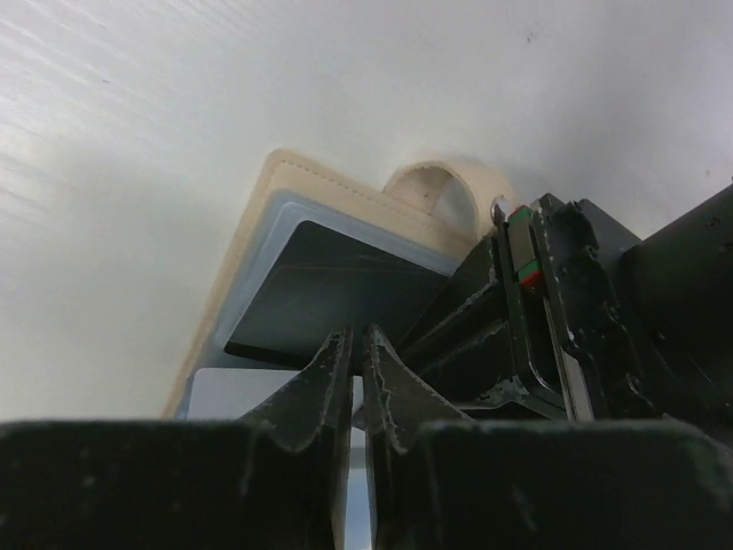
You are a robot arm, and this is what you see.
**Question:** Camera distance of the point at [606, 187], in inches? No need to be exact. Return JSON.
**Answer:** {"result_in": 9}

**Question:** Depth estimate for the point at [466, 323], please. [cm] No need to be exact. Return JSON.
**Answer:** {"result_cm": 15}

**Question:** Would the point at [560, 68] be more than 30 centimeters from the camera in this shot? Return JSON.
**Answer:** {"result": false}

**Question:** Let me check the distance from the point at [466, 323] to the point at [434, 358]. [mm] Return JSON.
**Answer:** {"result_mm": 16}

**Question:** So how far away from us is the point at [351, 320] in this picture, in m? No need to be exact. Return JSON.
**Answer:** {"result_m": 0.17}

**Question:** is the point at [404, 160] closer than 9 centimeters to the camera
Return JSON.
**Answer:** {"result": false}

